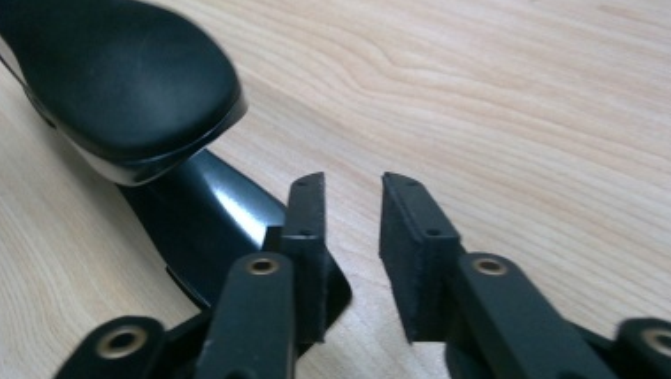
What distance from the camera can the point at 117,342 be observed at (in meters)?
0.057

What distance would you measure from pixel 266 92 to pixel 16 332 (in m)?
0.155

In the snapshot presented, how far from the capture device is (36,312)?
15.1 cm

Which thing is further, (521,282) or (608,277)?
(608,277)

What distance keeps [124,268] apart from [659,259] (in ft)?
0.675

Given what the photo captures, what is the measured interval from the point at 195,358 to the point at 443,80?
0.604 feet

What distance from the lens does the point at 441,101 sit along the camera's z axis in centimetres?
19.7

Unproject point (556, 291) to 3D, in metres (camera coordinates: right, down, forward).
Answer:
(0.078, 0.036, 0.139)

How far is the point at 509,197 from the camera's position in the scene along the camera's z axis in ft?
0.530

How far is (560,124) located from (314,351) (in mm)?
149

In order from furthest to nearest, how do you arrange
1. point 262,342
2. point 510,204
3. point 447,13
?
point 447,13 → point 510,204 → point 262,342

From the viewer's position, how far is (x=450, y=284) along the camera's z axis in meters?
0.074

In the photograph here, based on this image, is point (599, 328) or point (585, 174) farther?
point (585, 174)

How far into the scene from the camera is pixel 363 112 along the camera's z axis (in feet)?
0.649

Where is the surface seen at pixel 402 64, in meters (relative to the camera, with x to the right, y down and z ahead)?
(0.038, -0.070, 0.216)

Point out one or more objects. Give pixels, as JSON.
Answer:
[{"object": "stapler", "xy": [114, 66]}]

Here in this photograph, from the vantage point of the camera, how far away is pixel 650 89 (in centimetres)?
18.8

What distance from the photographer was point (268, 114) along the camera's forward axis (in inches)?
8.02
